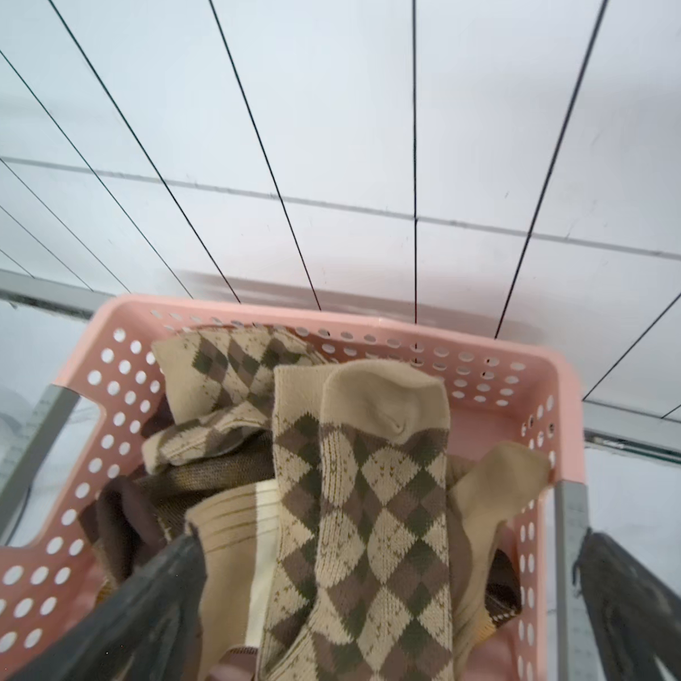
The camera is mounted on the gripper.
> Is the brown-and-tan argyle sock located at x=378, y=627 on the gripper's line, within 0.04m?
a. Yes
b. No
b.
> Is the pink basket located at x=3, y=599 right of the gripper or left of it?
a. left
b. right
a.
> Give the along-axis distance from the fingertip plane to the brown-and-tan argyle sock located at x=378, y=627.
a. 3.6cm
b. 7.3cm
a.
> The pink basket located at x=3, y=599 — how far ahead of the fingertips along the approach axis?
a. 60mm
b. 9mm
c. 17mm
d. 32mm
a.
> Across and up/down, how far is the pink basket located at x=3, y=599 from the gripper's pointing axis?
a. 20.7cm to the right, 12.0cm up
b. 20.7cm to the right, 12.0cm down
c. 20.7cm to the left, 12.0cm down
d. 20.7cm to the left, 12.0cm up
c.
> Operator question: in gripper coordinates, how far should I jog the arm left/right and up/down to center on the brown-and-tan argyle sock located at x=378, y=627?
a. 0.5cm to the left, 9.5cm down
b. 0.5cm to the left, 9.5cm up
a.
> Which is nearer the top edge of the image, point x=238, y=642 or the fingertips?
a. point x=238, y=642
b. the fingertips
b.
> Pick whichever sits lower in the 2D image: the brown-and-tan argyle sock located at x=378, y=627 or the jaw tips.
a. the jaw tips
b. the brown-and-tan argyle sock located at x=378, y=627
b.
